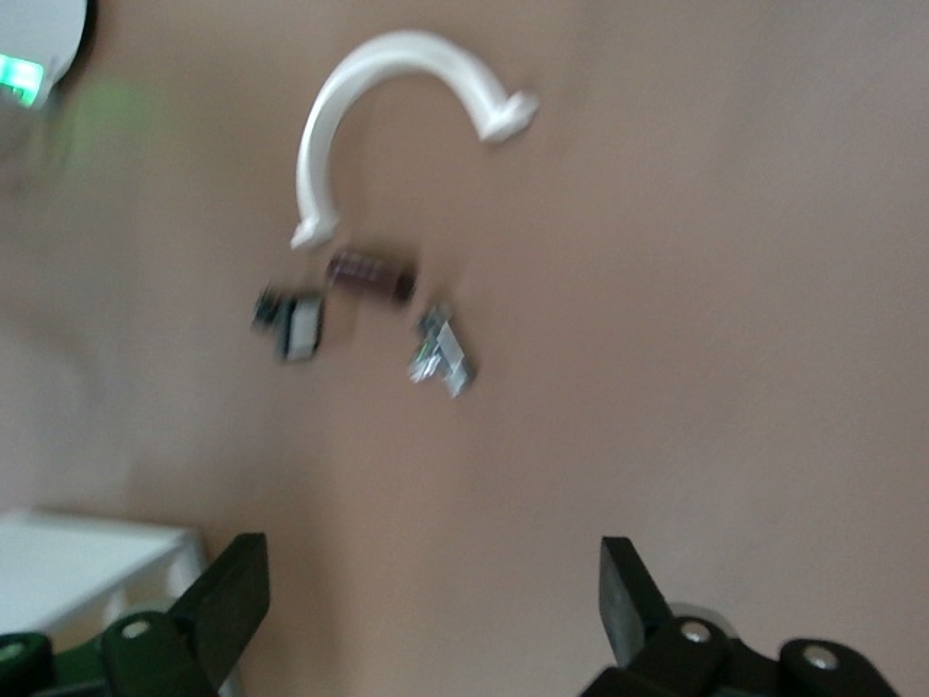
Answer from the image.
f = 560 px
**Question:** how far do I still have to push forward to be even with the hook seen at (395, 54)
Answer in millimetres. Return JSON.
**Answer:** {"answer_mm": 229}

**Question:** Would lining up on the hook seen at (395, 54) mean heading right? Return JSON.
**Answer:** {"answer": false}

